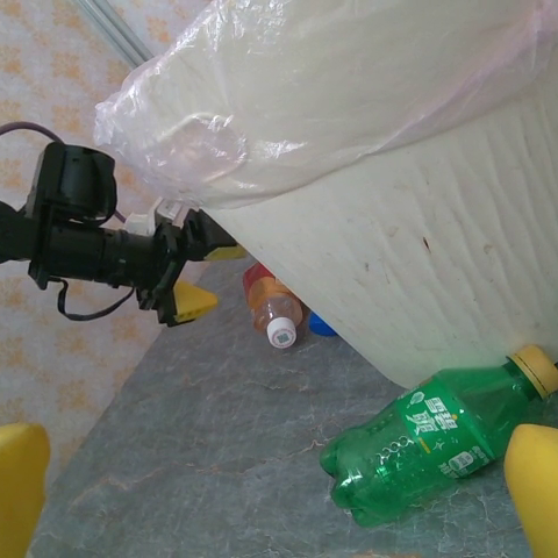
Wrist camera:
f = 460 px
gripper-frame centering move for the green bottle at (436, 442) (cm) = right: 9.4, down: 13.4
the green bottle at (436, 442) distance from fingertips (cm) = 20.9
